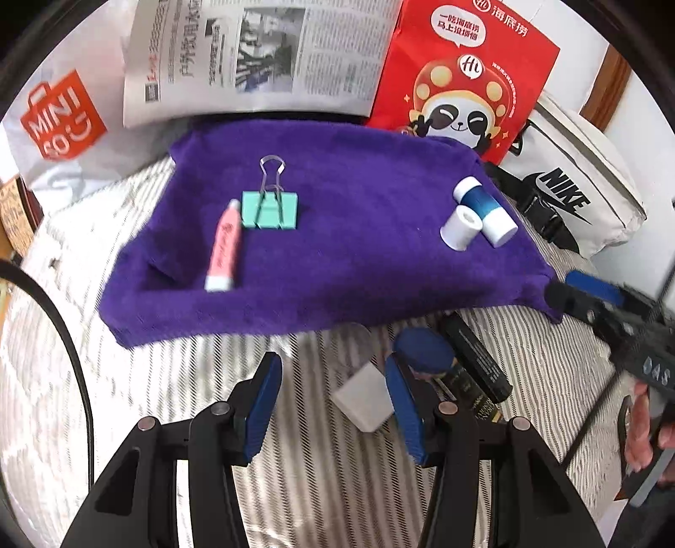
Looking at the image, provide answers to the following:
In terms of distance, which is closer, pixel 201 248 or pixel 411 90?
pixel 201 248

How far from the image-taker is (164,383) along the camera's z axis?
12.5 cm

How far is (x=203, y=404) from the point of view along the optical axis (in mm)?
126

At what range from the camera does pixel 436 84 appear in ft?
0.69

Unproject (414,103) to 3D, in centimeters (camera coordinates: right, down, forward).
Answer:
(9.5, -22.2, 23.4)

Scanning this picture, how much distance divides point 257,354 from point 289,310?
39 mm

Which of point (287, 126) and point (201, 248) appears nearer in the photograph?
point (201, 248)

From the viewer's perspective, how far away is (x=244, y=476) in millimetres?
109

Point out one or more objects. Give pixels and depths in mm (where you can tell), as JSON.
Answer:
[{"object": "Chinese newspaper", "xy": [257, 59]}, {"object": "blue round cap", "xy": [424, 350], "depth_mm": 130}, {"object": "white block", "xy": [363, 398], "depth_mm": 122}, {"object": "black tube", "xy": [477, 358], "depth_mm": 157}, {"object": "striped bedding", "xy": [139, 380], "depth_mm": 122}, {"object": "green binder clip", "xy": [270, 210], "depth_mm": 182}]

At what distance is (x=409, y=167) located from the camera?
272 mm

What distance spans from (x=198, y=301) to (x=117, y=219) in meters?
0.17

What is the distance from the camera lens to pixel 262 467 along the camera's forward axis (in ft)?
0.37

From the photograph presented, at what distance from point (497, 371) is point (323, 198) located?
0.653 feet

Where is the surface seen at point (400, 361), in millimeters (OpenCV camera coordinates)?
(29, 29, 105)

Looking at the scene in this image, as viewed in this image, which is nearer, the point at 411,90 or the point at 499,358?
the point at 499,358

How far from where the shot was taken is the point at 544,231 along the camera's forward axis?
11.07 inches

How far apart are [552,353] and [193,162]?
385 millimetres

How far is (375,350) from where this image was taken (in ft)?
0.53
